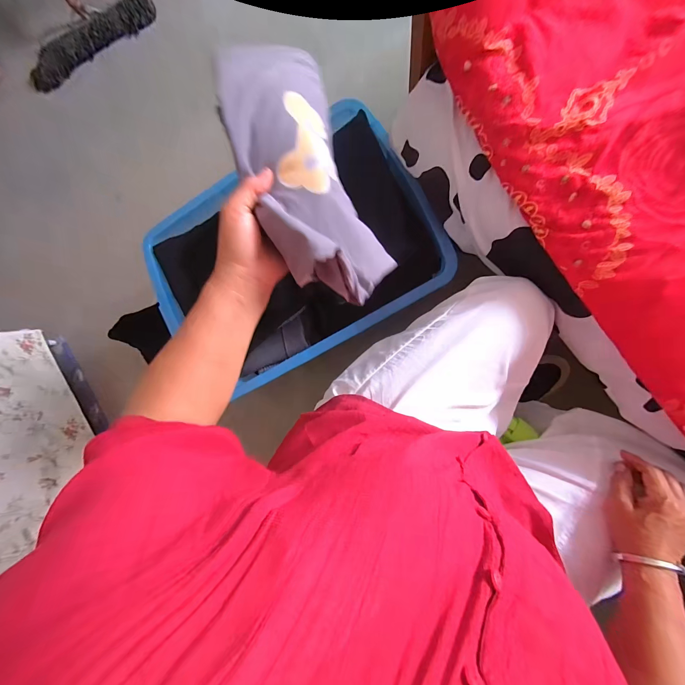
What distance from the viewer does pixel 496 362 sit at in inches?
16.18

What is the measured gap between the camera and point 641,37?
0.33 meters

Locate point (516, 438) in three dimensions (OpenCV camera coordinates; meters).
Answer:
(0.299, 0.166, 0.497)

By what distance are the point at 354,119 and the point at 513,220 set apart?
0.39 metres

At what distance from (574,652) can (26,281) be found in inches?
64.04

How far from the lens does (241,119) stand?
0.891ft

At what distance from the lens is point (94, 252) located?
115.6cm

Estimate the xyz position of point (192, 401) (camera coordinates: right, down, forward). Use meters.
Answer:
(-0.151, 0.060, 0.293)

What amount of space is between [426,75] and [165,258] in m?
0.61

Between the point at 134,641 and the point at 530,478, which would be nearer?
the point at 134,641

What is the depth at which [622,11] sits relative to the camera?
328 millimetres

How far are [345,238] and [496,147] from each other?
0.25m

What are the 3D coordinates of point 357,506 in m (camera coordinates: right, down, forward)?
(0.010, 0.115, 0.203)

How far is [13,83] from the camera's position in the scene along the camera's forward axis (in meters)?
1.15

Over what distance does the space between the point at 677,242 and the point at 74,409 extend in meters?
1.45

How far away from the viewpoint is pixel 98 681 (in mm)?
97

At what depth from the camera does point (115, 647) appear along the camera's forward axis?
10.5 cm

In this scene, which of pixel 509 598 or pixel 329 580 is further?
pixel 509 598

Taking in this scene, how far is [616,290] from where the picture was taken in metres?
0.35

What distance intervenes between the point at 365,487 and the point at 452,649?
9.5 centimetres

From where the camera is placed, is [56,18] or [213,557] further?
[56,18]

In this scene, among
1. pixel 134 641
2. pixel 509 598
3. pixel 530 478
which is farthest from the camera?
pixel 530 478

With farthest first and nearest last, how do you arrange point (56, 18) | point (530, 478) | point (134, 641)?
1. point (56, 18)
2. point (530, 478)
3. point (134, 641)
